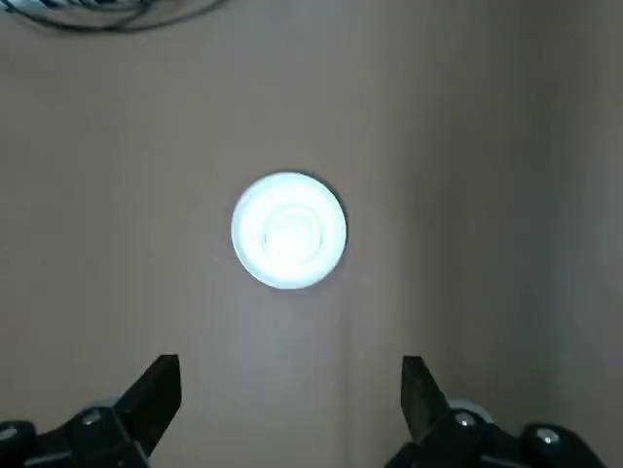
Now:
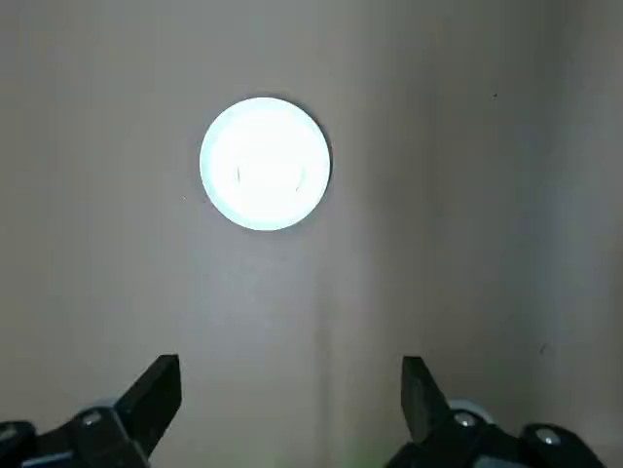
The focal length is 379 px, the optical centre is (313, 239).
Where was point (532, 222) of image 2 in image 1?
[538, 277]
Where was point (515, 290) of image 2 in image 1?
[527, 342]
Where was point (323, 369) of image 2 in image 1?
[345, 420]
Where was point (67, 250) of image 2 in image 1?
[114, 308]
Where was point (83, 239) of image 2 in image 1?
[128, 298]
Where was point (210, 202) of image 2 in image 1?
[240, 263]
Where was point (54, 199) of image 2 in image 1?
[105, 263]
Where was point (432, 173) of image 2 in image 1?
[439, 234]
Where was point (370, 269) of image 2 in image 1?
[386, 324]
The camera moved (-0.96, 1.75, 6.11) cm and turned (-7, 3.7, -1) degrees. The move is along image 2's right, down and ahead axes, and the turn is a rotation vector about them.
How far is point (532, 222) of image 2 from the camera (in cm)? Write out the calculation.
In image 1: (538, 277)
Lens distortion: small
Without the rotation = (538, 277) rotated by (7, -3.7, 1) degrees = (505, 234)
Disparity in x = 505 − 532 = -27 px
Pixels from centre = 505 − 313 = 192 px
Depth = (focal length × move right − pixels from centre × move ahead) / disparity = (379 × (-0.96) − 192 × 6.11) / (-27) = (-363.84 − 1173.12) / (-27) = -1536.96 / (-27) = 56.9 cm
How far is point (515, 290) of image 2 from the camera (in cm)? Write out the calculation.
In image 1: (527, 342)
Lens distortion: small
Without the rotation = (527, 342) rotated by (7, -3.7, 1) degrees = (490, 294)
Disparity in x = 490 − 515 = -25 px
Pixels from centre = 490 − 313 = 177 px
Depth = (focal length × move right − pixels from centre × move ahead) / disparity = (379 × (-0.96) − 177 × 6.11) / (-25) = (-363.84 − 1081.47) / (-25) = -1445.31 / (-25) = 57.8 cm
